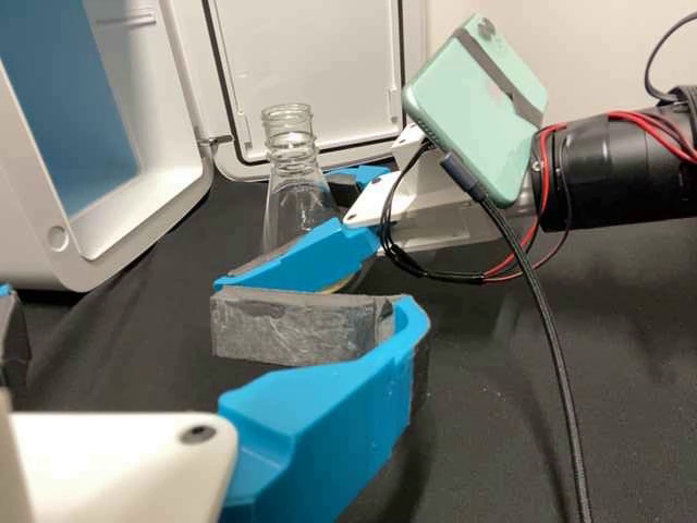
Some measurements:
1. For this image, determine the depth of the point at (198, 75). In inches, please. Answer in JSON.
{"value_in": 20.8}
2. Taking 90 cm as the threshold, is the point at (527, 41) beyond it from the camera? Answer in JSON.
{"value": false}
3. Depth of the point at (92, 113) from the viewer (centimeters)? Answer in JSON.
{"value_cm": 51.0}
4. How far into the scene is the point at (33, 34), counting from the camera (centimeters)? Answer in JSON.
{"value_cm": 44.5}
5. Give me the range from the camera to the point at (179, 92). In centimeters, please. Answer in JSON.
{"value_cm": 52.6}
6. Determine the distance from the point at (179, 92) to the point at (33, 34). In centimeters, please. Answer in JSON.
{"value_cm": 13.3}
